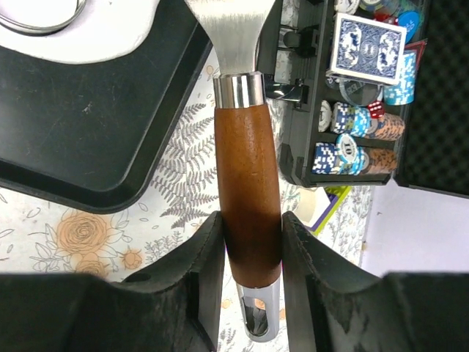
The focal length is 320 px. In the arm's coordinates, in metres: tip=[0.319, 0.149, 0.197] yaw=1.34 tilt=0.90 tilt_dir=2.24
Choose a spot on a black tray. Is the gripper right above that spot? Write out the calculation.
Black tray: pixel (56, 128)
Going straight down, the gripper lands at: (129, 166)
Offset right in the picture ≈ -0.055 m
Offset up in the picture ≈ 0.037 m
Picture right, in the arm's axes = (cos(yaw), sin(yaw)) = (cos(1.34), sin(1.34)) = (0.229, 0.973)
Picture up, in the arm's axes = (-sin(yaw), cos(yaw)) = (-0.973, 0.229)
Move = offset right · picture right + offset up · picture up = -0.055 · (0.229, 0.973) + 0.037 · (-0.973, 0.229) = (-0.049, -0.045) m
New position = tip + move = (0.319, 0.149) + (-0.049, -0.045) = (0.270, 0.104) m
Distance to move = √((-0.049)² + (-0.045)²) = 0.067 m
Lined up (within 0.02 m)? 0.067 ≥ 0.02, so no
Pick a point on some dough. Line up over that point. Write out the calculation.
Dough: pixel (106, 33)
Going straight down, the gripper lands at: (129, 166)
Offset right in the picture ≈ -0.013 m
Offset up in the picture ≈ 0.113 m
Picture right, in the arm's axes = (cos(yaw), sin(yaw)) = (cos(1.34), sin(1.34)) = (0.229, 0.973)
Picture up, in the arm's axes = (-sin(yaw), cos(yaw)) = (-0.973, 0.229)
Move = offset right · picture right + offset up · picture up = -0.013 · (0.229, 0.973) + 0.113 · (-0.973, 0.229) = (-0.113, 0.013) m
New position = tip + move = (0.319, 0.149) + (-0.113, 0.013) = (0.206, 0.162) m
Distance to move = √((-0.113)² + 0.013²) = 0.114 m
Lined up to begin with (within 0.02 m)? 0.114 ≥ 0.02, so no
